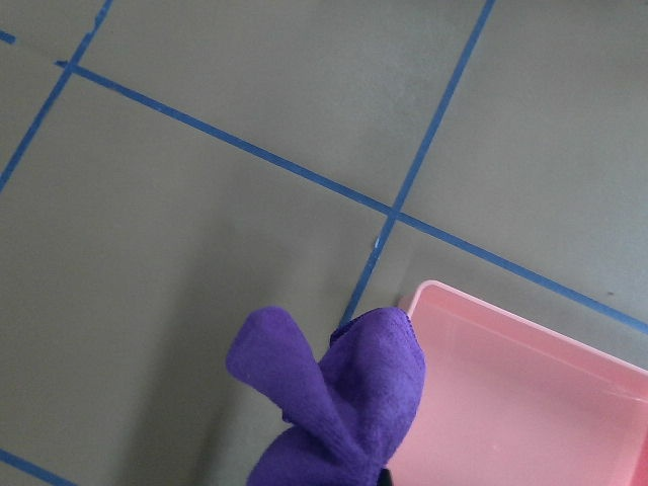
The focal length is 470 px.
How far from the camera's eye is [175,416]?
48.0 centimetres

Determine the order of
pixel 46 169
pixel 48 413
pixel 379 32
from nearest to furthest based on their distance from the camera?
pixel 48 413, pixel 46 169, pixel 379 32

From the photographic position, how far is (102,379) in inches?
18.90

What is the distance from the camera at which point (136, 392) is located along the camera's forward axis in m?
0.480

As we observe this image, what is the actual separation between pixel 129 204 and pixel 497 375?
43.6cm

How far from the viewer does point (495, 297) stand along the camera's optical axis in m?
0.514

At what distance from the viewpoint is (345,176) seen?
0.524 m

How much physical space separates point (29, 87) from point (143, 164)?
0.512ft

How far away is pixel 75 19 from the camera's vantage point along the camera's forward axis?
533 mm

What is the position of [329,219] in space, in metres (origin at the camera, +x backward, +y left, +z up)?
(-0.516, -0.005, 0.025)

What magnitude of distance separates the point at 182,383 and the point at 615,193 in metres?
0.524

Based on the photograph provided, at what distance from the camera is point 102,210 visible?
19.81 inches

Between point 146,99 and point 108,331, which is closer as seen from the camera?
point 108,331

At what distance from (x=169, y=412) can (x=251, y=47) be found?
0.411m

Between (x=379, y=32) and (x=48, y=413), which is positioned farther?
(x=379, y=32)

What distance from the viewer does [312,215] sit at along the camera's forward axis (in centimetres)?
51.6

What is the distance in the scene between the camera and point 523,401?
19.52 inches

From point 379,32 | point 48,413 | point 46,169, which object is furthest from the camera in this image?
point 379,32

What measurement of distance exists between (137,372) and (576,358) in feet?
1.515

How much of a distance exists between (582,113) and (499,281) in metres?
0.226

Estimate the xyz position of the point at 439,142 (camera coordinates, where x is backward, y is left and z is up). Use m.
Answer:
(-0.535, -0.131, 0.113)

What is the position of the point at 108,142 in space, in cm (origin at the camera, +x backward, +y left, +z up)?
(-51.5, 23.8, 10.9)
